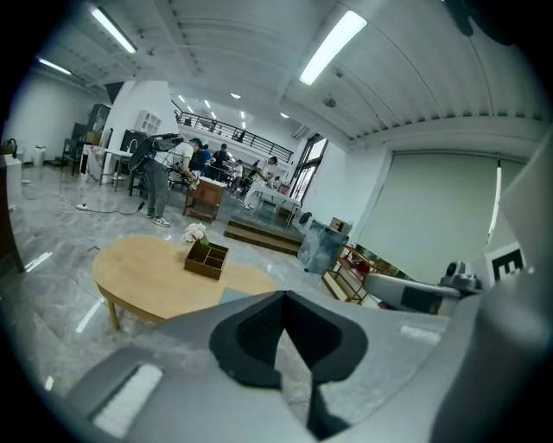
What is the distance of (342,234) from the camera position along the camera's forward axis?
6.290ft

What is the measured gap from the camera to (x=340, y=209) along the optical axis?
2437mm

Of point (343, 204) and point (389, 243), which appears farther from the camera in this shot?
point (343, 204)

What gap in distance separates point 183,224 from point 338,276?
254.9cm

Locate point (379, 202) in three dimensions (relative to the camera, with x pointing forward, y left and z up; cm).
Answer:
(179.6, -161.4, 36.3)

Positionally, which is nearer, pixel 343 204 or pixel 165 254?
pixel 165 254

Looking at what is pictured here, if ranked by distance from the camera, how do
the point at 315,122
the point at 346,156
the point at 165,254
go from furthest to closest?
the point at 346,156
the point at 315,122
the point at 165,254

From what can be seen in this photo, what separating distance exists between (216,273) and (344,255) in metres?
2.012

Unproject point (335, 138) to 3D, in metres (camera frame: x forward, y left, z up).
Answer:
(2.407, -1.216, 1.904)

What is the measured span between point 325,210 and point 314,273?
1.491 meters

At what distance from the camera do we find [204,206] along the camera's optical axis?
2275mm

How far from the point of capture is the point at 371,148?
77.40 inches

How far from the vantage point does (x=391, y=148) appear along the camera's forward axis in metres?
1.618

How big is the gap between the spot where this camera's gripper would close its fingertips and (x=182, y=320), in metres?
0.084

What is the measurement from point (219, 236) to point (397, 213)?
8.897 ft

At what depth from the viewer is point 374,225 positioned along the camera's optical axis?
1.800 metres

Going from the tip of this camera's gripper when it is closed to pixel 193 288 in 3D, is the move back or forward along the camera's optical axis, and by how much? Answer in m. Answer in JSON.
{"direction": "forward", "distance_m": 0.383}

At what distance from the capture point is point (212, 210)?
7.634 feet

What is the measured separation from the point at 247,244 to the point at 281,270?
0.726m

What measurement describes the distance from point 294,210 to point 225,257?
3.172 m

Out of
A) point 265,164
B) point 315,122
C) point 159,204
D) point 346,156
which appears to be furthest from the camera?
point 265,164

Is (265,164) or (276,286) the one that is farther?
(265,164)

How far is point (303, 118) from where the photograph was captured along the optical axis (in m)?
2.167

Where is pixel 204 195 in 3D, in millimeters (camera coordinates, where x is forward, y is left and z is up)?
(2057, 1312, 526)

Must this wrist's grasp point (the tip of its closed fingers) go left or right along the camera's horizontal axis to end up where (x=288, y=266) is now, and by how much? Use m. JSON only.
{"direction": "right", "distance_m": 0.123}

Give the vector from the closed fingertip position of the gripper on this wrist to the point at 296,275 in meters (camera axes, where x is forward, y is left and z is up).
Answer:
(1.701, -0.238, -0.675)

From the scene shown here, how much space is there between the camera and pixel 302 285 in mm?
1614
